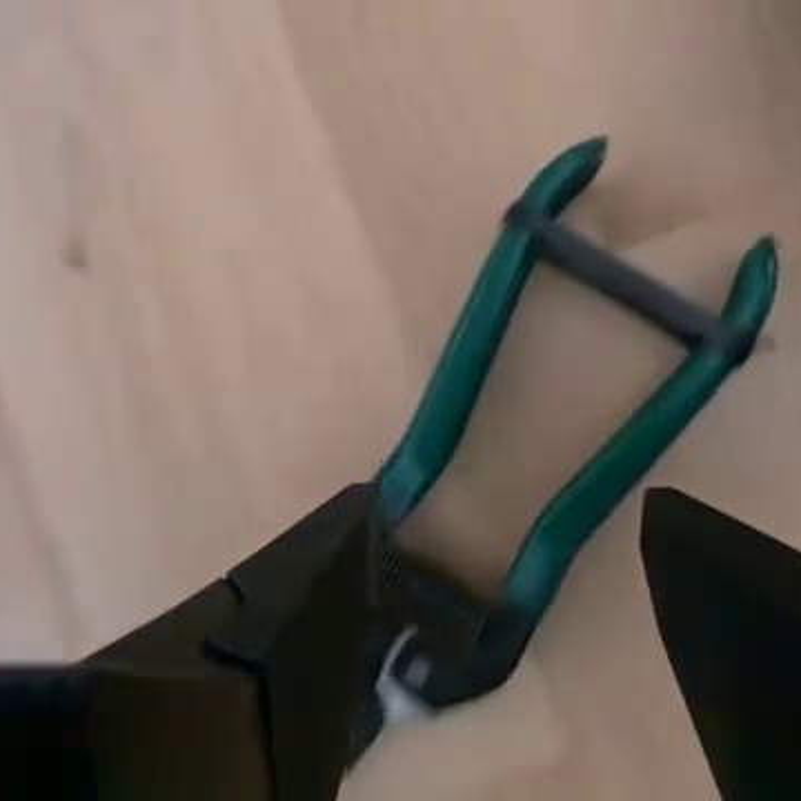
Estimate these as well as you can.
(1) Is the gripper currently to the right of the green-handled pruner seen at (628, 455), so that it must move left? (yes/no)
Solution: no
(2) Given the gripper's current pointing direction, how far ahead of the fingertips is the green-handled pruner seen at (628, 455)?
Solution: 1.5 in
